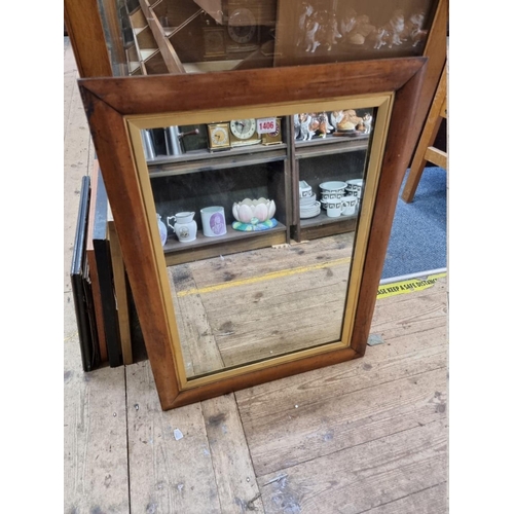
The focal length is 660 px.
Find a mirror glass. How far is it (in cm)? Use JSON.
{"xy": [262, 225], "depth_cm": 135.6}
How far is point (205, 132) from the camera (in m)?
1.136
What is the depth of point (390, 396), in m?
1.361
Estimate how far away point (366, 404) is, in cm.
134.4
